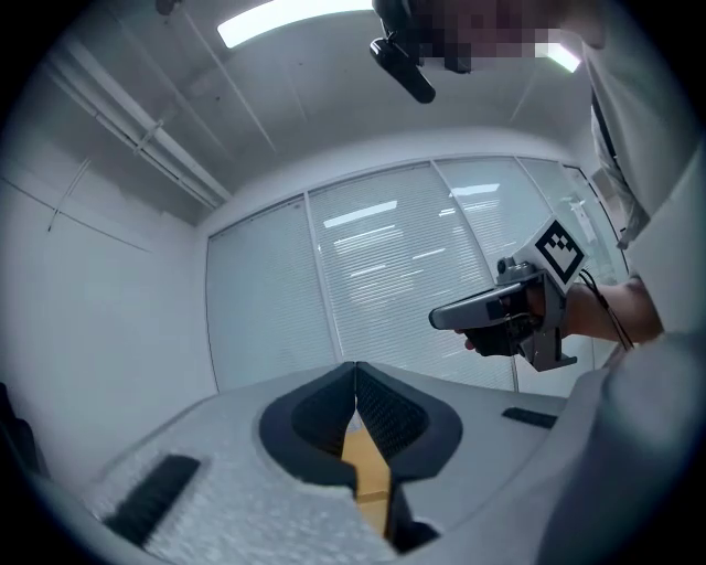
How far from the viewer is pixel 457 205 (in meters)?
1.093

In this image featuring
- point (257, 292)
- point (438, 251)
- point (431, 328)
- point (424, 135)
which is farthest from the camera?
point (424, 135)

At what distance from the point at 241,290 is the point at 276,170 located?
122.3 centimetres

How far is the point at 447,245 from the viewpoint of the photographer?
3.419 ft

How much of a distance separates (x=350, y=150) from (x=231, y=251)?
1.440 m

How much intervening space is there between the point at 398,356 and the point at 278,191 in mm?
1646

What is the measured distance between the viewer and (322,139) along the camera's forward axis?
56.28 inches

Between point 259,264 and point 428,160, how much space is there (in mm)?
1665

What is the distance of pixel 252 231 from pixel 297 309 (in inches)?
33.12

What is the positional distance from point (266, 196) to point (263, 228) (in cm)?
34.2

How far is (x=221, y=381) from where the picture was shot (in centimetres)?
103.9

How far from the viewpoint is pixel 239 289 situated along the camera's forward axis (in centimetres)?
118.8

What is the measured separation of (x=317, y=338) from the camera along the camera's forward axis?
1027mm

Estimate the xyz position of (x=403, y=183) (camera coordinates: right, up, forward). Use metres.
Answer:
(0.391, 0.782, 1.195)

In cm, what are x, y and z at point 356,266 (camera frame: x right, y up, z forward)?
(1.7, 9.8, 109.7)

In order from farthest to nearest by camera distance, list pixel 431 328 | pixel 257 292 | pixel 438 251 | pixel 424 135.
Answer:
pixel 424 135 → pixel 257 292 → pixel 438 251 → pixel 431 328

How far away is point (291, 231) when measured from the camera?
4.055ft

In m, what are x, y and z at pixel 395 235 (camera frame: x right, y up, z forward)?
(0.283, 0.315, 1.106)

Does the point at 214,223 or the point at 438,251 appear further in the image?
the point at 214,223

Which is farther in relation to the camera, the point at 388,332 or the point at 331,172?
the point at 331,172

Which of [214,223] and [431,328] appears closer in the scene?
[431,328]

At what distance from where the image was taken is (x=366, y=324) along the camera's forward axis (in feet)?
3.295

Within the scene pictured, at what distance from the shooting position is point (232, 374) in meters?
1.042
